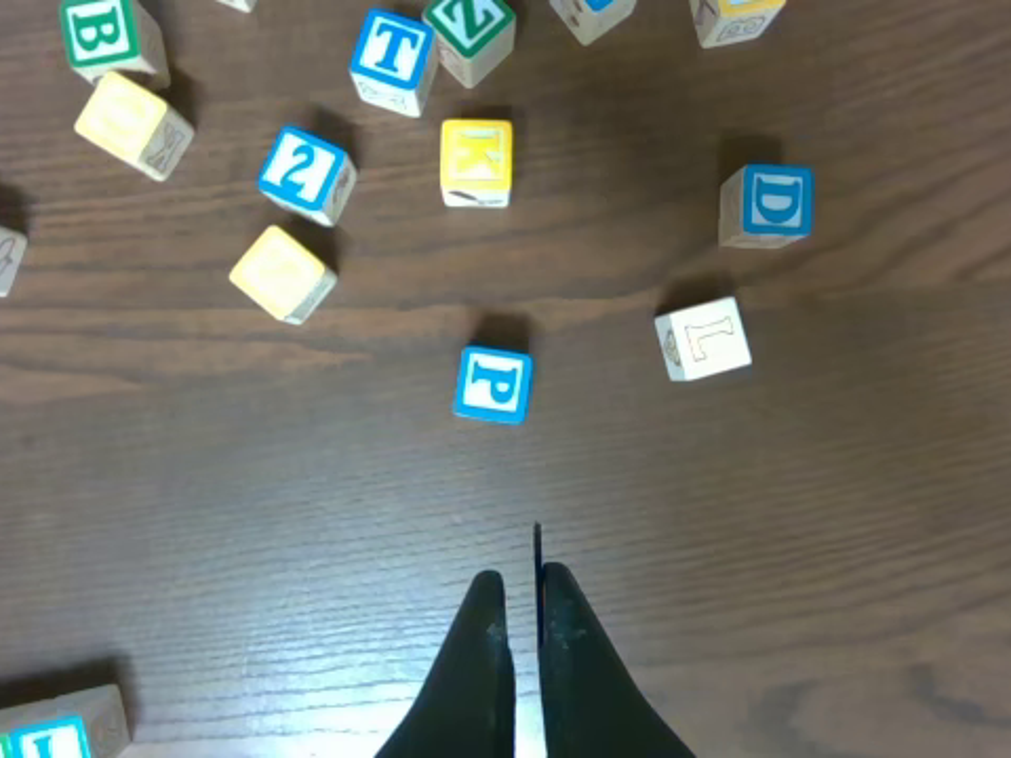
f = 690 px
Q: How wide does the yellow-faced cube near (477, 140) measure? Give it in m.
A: ~0.031 m
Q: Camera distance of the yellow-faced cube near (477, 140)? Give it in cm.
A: ~29.3 cm
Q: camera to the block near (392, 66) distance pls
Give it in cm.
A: ~29.3 cm
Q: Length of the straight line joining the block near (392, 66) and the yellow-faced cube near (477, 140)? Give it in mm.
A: ~48 mm
